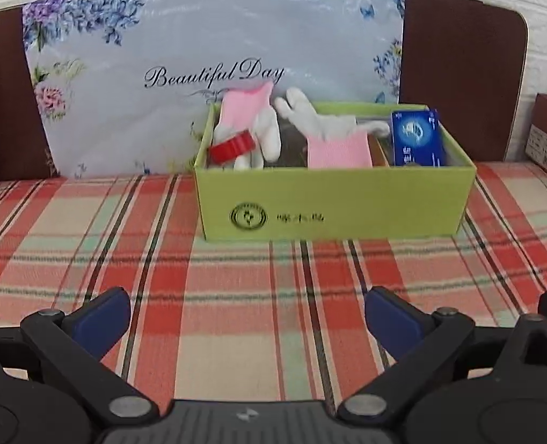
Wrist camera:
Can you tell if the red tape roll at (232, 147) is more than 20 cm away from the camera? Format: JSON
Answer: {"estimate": true}
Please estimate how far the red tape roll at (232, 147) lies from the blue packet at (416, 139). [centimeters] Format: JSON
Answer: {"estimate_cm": 21.0}
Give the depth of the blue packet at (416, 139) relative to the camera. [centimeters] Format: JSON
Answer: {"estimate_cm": 42.9}
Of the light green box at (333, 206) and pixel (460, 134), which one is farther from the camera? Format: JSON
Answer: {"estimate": "pixel (460, 134)"}
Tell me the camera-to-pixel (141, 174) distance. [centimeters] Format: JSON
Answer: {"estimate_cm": 53.3}
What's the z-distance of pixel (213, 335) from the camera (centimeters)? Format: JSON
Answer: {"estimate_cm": 32.0}
